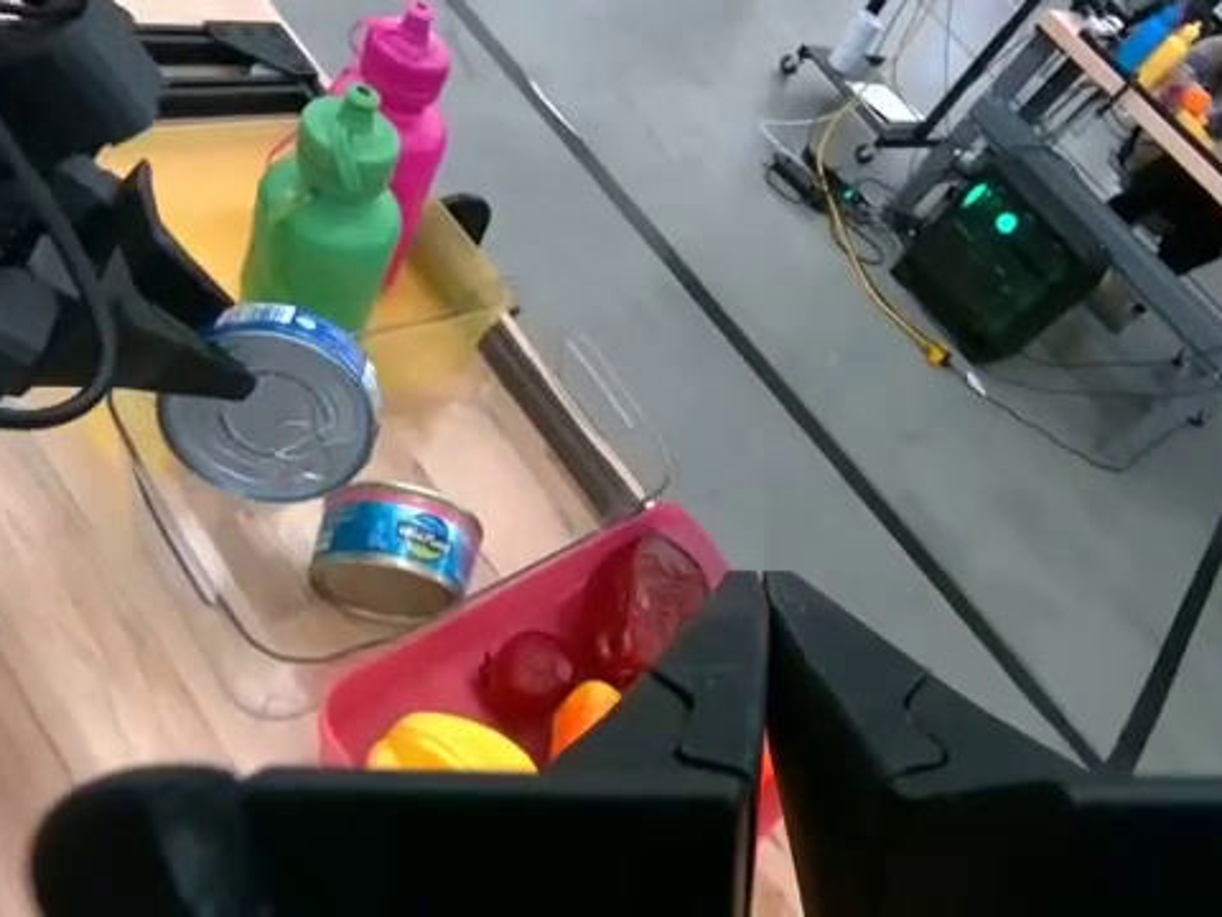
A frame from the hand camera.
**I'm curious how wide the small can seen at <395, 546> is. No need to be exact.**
0.08 m

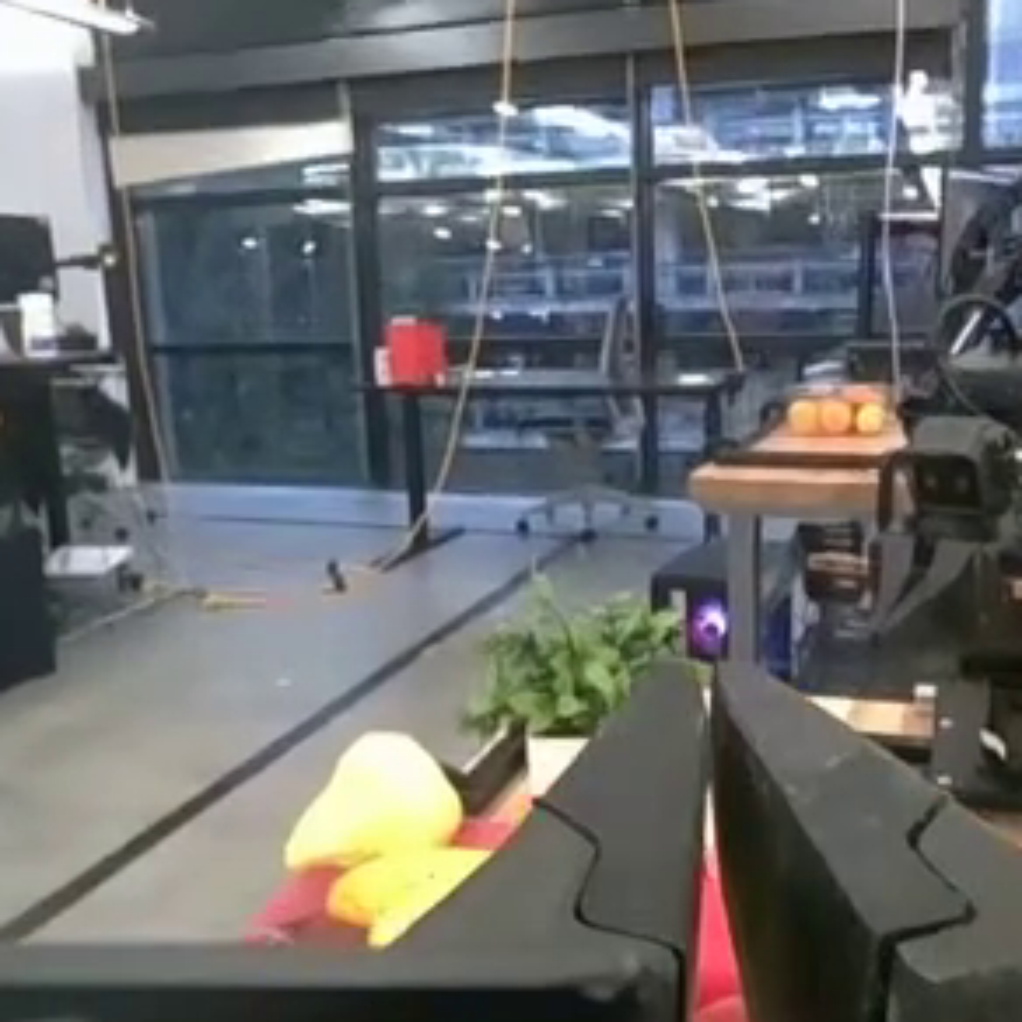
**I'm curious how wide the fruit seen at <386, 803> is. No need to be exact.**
0.08 m

